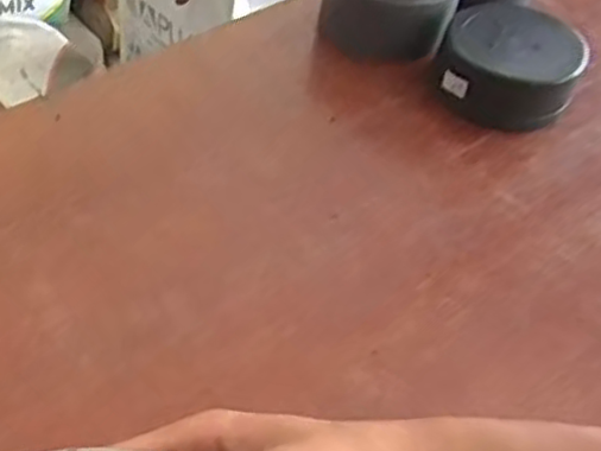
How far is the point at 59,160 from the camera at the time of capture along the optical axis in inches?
19.50

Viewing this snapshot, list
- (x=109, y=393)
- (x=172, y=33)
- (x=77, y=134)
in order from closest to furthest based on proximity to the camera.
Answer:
1. (x=109, y=393)
2. (x=77, y=134)
3. (x=172, y=33)

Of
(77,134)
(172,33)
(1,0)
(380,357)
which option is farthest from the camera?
(1,0)

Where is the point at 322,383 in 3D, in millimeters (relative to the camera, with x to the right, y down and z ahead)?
(11, 80, 406)

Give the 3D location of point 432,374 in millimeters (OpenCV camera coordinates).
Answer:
(67, 78, 426)

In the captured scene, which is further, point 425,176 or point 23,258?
point 425,176

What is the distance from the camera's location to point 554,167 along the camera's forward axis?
21.49 inches

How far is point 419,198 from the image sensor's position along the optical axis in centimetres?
50.8

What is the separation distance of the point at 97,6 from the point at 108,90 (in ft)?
2.73

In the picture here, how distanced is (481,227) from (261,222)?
129 mm

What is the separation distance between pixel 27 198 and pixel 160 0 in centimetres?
53.5

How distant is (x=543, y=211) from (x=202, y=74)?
0.773 ft

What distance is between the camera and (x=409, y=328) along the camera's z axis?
44.4 cm

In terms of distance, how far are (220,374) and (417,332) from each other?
0.11m

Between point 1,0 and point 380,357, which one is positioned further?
point 1,0

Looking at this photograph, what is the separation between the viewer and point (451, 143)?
1.823ft

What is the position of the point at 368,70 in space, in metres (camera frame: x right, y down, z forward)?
(0.045, -0.107, 0.606)

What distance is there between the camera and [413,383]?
1.371 feet

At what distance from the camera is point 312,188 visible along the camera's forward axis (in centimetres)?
51.1

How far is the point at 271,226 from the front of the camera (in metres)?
0.49

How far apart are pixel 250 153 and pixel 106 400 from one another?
0.20 m

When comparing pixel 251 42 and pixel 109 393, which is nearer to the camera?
pixel 109 393

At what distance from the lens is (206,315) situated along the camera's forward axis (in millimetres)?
429
